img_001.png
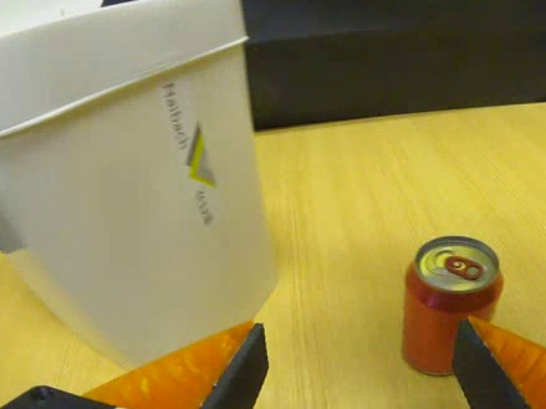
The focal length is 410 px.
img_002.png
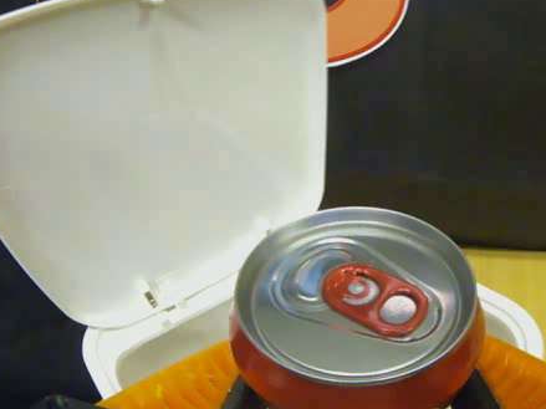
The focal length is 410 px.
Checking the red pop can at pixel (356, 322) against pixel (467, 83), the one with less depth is the red pop can at pixel (356, 322).
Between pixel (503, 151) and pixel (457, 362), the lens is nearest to pixel (457, 362).
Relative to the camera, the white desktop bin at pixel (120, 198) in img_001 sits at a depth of 197 millimetres.
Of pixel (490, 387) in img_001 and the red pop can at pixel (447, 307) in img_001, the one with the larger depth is the red pop can at pixel (447, 307) in img_001.
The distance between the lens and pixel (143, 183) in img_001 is 209 millimetres.
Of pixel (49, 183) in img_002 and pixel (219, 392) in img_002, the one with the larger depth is pixel (49, 183) in img_002.
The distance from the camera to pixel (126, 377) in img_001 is 110 millimetres.
